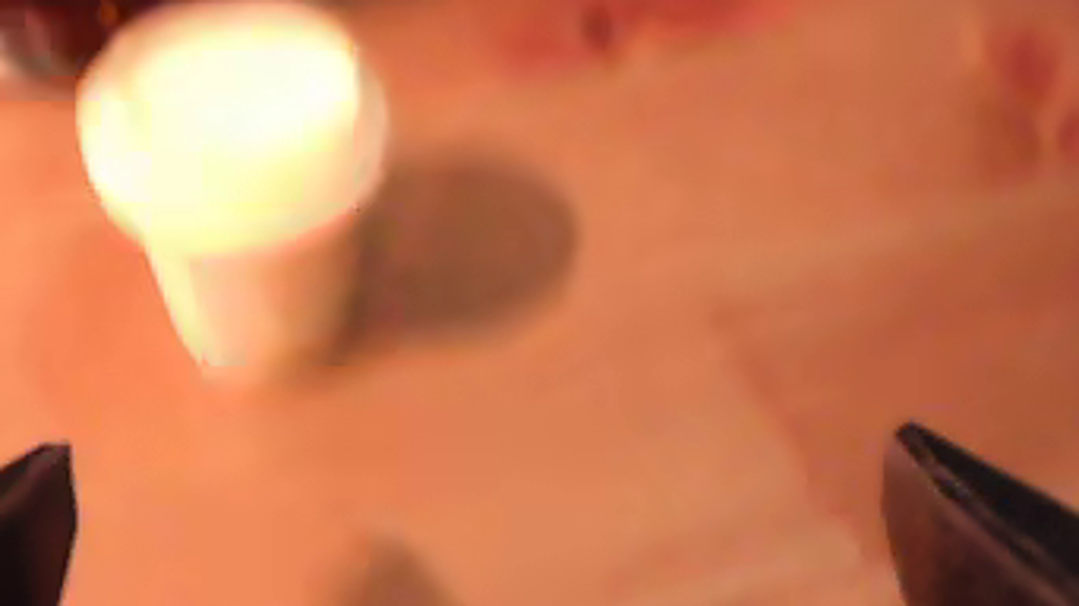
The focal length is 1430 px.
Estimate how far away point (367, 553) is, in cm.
17.4
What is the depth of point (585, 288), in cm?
20.3
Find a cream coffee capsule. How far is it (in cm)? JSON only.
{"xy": [231, 168], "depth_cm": 16.0}
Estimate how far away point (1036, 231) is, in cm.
20.9
